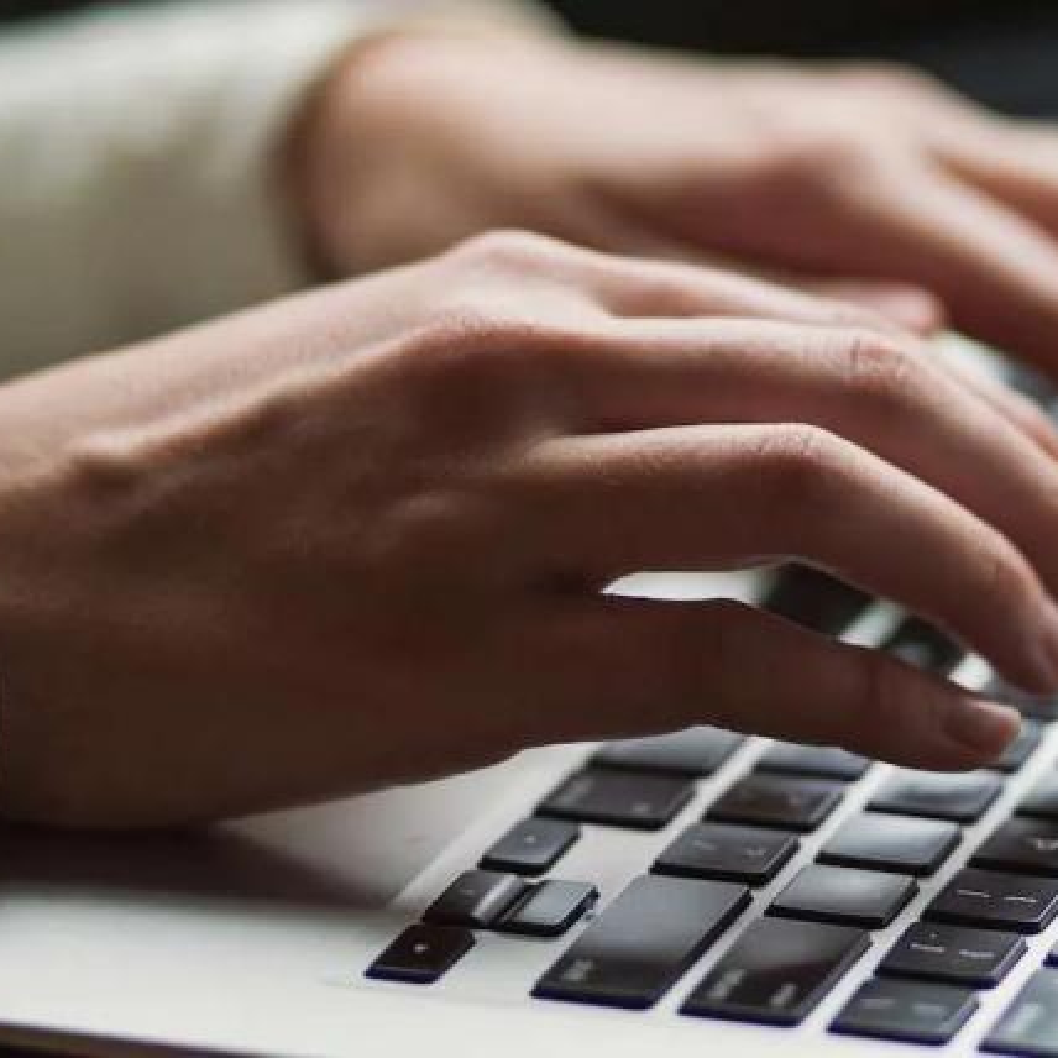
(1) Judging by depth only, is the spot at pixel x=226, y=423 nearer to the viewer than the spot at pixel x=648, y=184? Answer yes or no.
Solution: Yes.
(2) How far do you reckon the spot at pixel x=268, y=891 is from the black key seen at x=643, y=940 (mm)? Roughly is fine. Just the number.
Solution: 62
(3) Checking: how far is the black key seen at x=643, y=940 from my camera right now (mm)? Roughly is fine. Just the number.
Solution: 550
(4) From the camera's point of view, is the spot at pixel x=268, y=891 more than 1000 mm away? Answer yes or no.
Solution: No.
